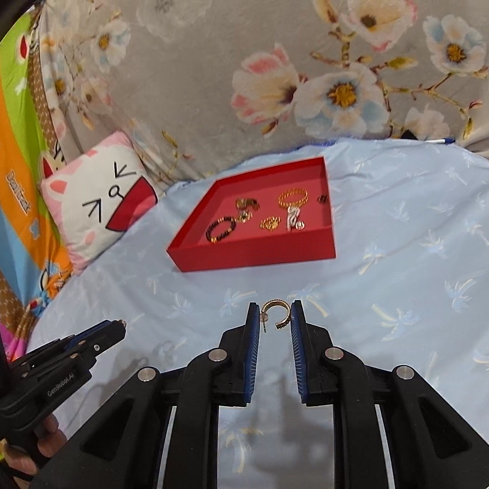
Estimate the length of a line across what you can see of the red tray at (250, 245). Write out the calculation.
Real span ~ 24.9 cm
Opposite edges: (184, 222), (330, 207)
Span in the image = sqrt((330 - 184)**2 + (222 - 207)**2) = 147 px
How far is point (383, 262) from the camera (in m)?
0.254
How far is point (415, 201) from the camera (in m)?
0.323
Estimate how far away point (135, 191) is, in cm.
56.4
